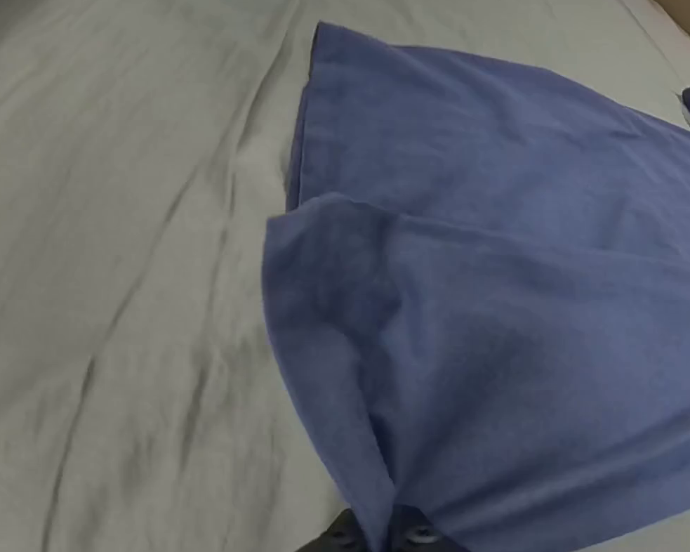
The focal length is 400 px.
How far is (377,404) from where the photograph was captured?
149mm

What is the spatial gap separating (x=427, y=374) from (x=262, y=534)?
0.308 feet

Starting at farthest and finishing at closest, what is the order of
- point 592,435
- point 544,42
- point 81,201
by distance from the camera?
1. point 544,42
2. point 81,201
3. point 592,435

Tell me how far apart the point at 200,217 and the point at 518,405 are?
0.177 meters

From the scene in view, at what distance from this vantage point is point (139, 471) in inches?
5.49

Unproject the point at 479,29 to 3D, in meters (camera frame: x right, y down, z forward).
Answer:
(0.121, -0.243, 0.328)

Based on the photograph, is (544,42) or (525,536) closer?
(525,536)

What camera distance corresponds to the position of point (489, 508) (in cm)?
13.3

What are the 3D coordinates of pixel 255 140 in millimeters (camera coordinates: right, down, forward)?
(-52, -79, 223)

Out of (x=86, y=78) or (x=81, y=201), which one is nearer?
(x=81, y=201)

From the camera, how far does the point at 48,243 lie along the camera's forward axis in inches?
7.27

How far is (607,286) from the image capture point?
18.8 cm

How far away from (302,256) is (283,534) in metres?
0.118

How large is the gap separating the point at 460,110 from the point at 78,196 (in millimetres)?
241

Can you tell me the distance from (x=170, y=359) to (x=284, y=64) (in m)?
0.213

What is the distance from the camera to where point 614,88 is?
32.2 cm

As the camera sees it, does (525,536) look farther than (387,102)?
No

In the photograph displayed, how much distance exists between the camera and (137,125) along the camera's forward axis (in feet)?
0.743

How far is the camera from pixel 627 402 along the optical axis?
0.523 ft

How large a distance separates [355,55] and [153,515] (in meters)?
0.301

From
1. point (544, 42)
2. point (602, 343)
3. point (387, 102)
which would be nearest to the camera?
point (602, 343)

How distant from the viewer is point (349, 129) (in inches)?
9.07

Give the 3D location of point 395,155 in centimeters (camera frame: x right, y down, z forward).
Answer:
(2.8, -7.0, 22.3)
